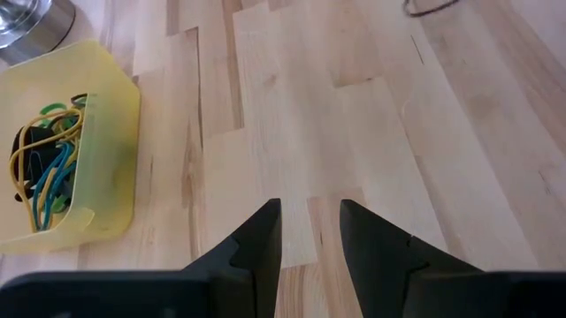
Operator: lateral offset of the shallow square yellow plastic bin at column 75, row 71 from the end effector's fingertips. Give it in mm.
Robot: Left by 230 mm
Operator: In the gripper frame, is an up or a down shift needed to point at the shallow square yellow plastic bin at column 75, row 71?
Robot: Up
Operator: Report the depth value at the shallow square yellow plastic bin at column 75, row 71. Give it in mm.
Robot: Approx. 295 mm
